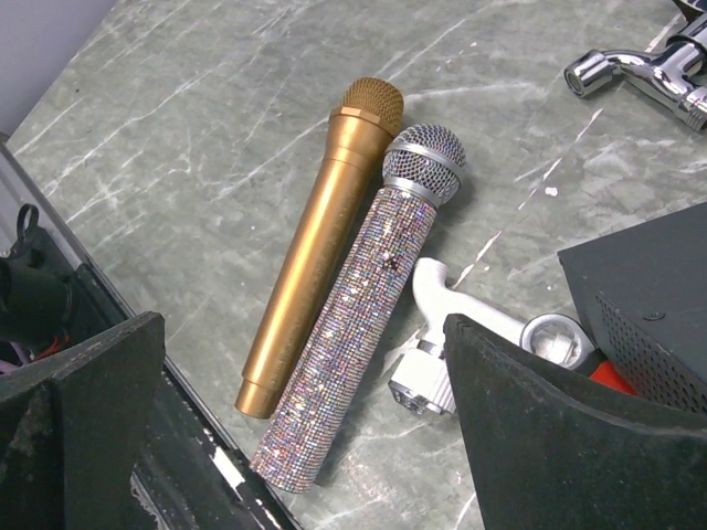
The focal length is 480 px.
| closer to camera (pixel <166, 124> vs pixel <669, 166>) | pixel <669, 166> |
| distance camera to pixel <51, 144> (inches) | 19.2 |
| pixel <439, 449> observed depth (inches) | 10.9 |
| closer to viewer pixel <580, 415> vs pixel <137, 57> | pixel <580, 415> |
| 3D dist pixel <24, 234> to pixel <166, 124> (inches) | 6.7 |
